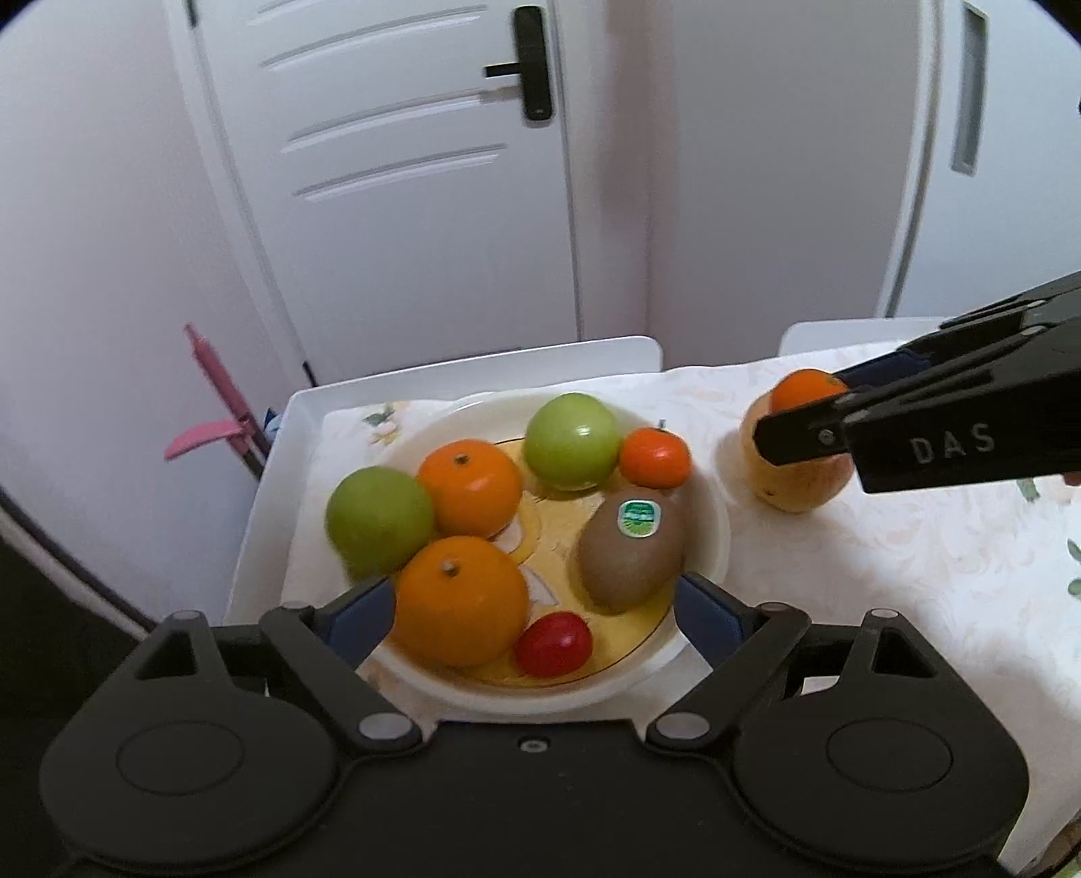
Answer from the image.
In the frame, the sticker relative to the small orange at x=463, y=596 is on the right.
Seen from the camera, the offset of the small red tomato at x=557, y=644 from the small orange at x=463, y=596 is 0.04 m to the right, 0.02 m down and 0.00 m forward.
